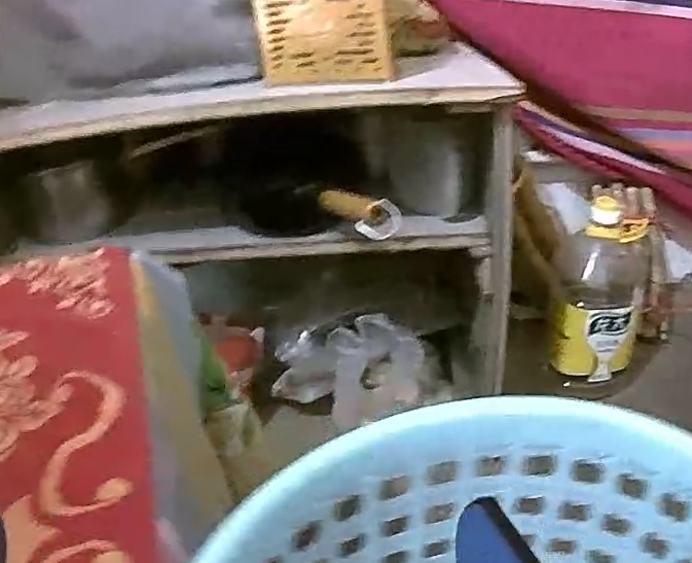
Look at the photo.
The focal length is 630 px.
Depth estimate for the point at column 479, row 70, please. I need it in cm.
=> It's about 74.5 centimetres away.
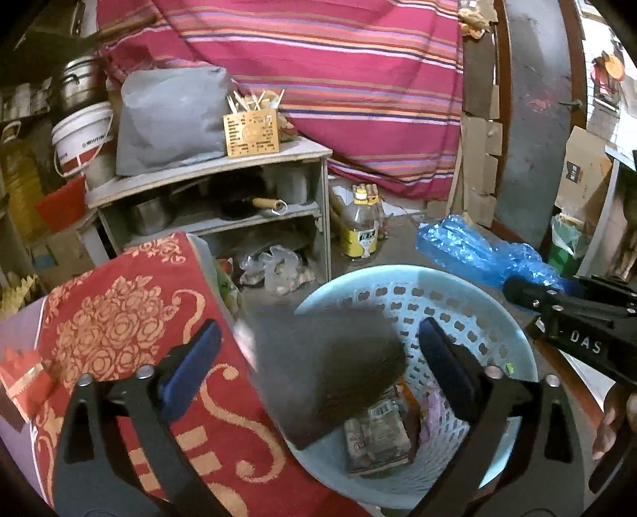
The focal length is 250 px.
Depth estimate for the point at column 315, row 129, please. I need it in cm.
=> It's about 93.9 centimetres away.
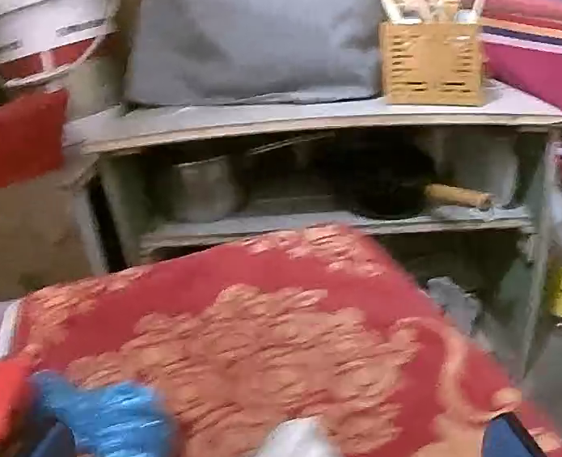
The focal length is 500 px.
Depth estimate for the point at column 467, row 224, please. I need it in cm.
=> It's about 80.9 centimetres away.
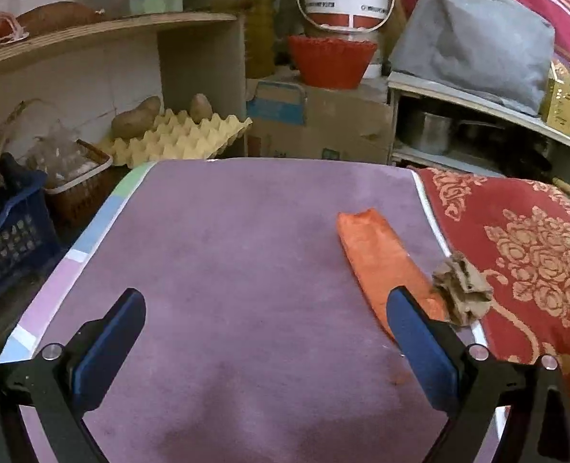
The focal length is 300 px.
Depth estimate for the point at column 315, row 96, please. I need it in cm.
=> It's about 61.0 centimetres away.
